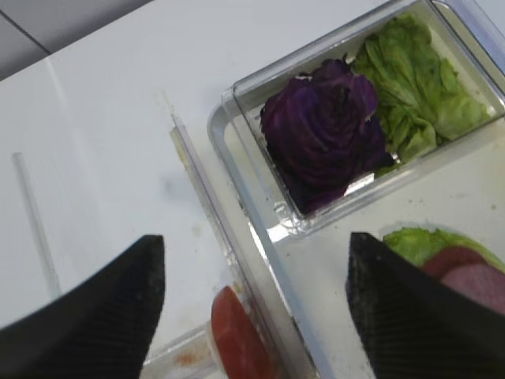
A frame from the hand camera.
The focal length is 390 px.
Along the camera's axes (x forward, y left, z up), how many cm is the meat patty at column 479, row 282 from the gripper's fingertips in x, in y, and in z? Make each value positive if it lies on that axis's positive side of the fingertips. (15.9, -16.1, -5.1)
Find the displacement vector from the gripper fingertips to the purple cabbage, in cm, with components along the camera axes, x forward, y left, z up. (20.6, -5.7, 6.3)
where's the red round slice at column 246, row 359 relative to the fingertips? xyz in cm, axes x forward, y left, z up (15.0, 0.6, -10.3)
